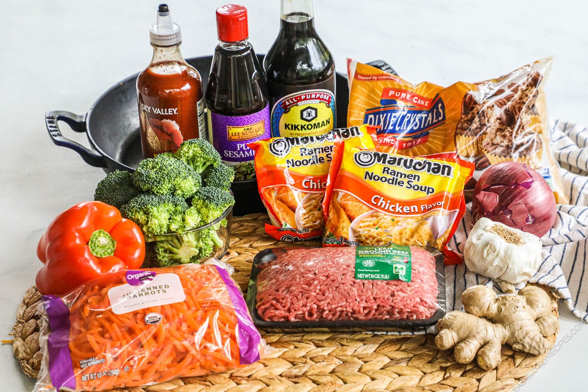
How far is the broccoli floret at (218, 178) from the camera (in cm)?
94.6
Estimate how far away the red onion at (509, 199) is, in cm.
97.3
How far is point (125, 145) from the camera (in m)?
1.086
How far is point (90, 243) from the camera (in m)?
0.892
